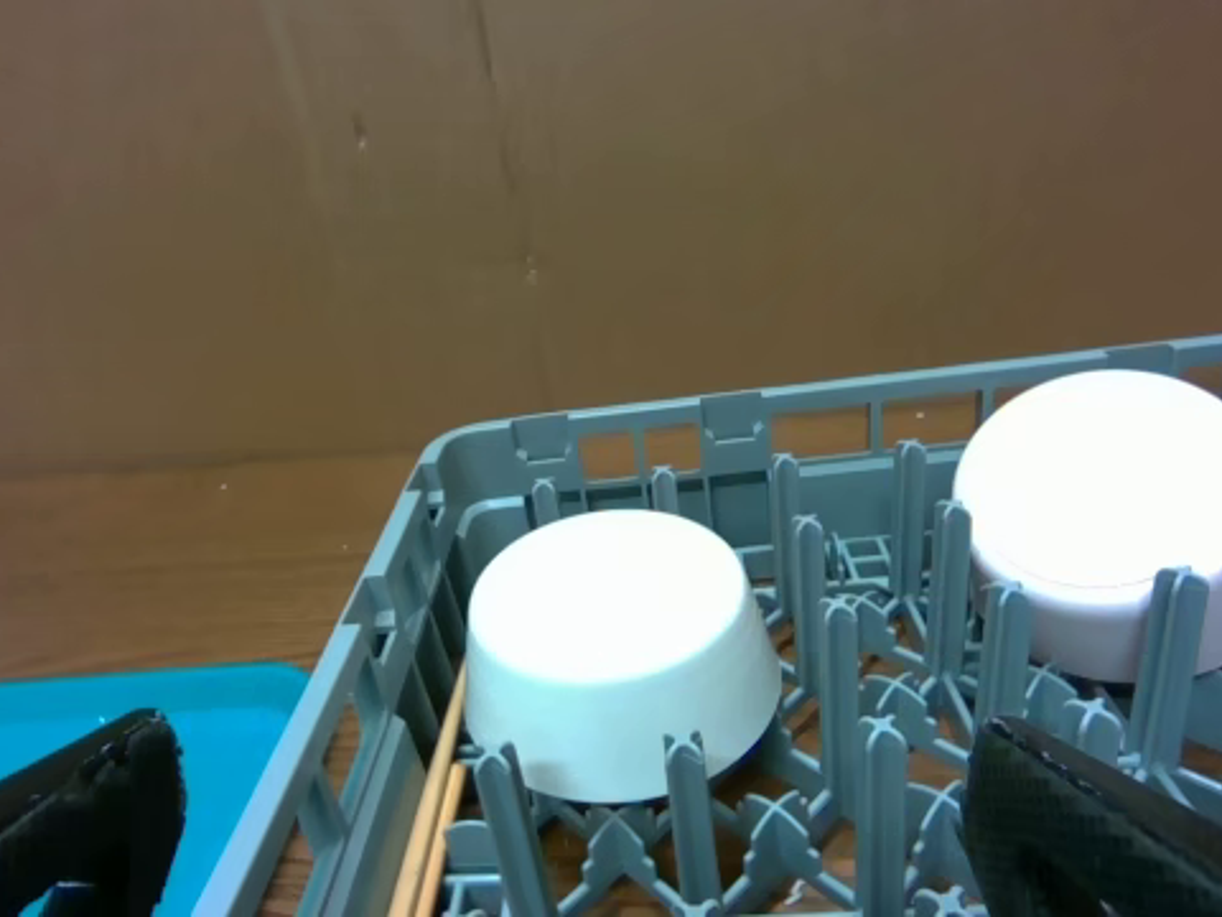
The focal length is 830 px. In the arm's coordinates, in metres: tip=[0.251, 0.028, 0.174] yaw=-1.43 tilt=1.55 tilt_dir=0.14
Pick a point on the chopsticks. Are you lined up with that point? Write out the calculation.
Chopsticks: at (431, 803)
Going straight down, the gripper lands: below the picture
Offset right in the picture ~ -0.075 m
Offset up in the picture ~ 0.142 m
Picture right, in the arm's axes = (cos(yaw), sin(yaw)) = (cos(-1.43), sin(-1.43)) = (0.140, -0.990)
Picture up, in the arm's axes = (-sin(yaw), cos(yaw)) = (0.990, 0.140)
Move = offset right * picture right + offset up * picture up = -0.075 * (0.140, -0.990) + 0.142 * (0.990, 0.140) = (0.130, 0.094) m
Goal = tip + move = (0.251, 0.028) + (0.130, 0.094) = (0.381, 0.122) m
Distance to move = sqrt(0.130**2 + 0.094**2) = 0.160 m
Lined up (within 0.02 m)? 0.160 >= 0.02, so no
